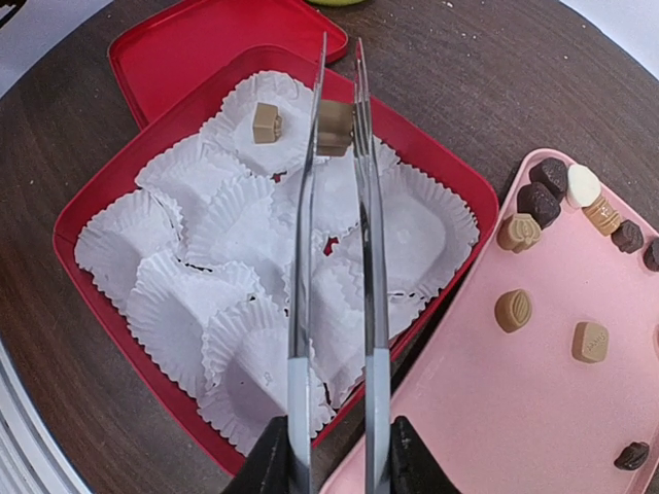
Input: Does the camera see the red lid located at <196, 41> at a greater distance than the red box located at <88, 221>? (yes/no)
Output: Yes.
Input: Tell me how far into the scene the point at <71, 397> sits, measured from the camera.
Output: 0.177 m.
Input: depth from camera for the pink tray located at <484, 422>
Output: 0.175 m.
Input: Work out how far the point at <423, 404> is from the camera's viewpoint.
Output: 0.180 m.
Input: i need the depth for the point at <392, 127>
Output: 0.187 m.
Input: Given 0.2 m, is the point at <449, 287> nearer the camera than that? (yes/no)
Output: Yes.
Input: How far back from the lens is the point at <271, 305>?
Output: 0.181 m.
